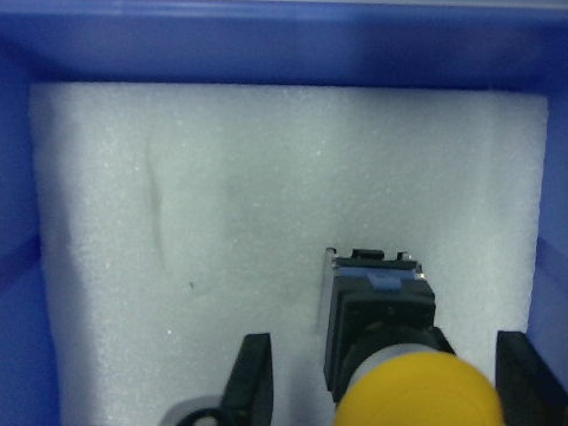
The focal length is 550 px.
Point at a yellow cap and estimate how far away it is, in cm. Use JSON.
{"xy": [421, 398], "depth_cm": 12.0}
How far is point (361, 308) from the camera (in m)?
0.152
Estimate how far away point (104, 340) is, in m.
0.189
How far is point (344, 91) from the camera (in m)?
0.182
